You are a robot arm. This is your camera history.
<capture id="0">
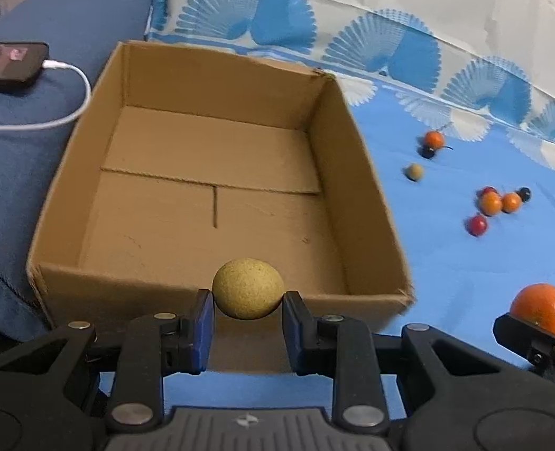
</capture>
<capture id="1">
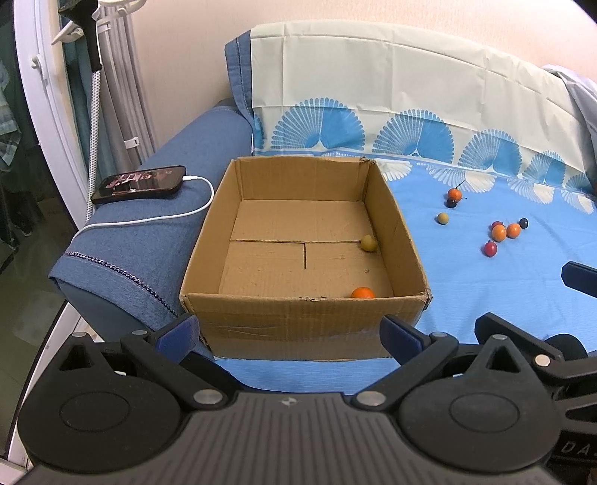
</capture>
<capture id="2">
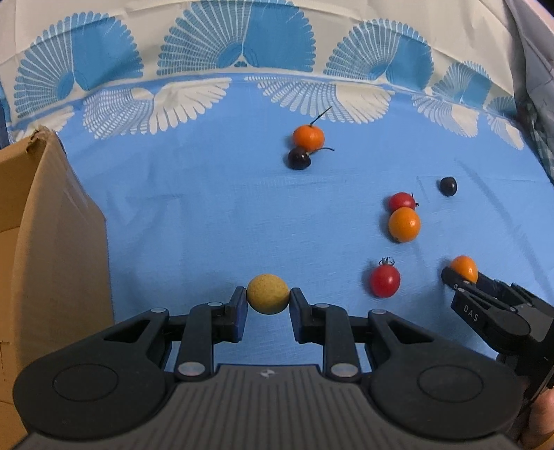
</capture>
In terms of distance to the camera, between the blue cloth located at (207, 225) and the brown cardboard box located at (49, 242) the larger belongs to the blue cloth.
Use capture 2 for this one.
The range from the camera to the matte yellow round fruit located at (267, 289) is 140 millimetres.
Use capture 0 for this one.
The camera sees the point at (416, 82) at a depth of 794 millimetres.
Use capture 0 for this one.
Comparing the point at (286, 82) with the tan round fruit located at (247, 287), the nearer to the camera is the tan round fruit located at (247, 287).
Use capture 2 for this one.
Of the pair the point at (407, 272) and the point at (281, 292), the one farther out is the point at (407, 272).
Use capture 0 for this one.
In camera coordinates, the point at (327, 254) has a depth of 430 millimetres.
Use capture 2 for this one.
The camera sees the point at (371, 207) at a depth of 291 millimetres.
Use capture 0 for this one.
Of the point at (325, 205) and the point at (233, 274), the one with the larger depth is the point at (325, 205).
